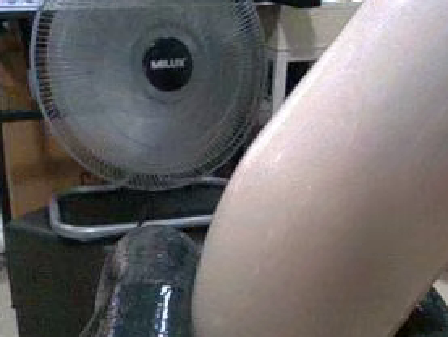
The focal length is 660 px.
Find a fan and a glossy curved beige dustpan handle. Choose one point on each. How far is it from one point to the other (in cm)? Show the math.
Fan: at (147, 41), depth ≈ 107.1 cm
Glossy curved beige dustpan handle: at (356, 157), depth ≈ 5.9 cm
Difference across the image ≈ 30.8 cm
Depth difference = 107.1 − 5.9 = 101.2 cm
Distance = √(difference across the image² + depth difference²) = √(30.8² + 101.2²) = 105.8 cm
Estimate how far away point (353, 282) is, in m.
0.061
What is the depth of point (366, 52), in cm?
6.0
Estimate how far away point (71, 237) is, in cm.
112.9
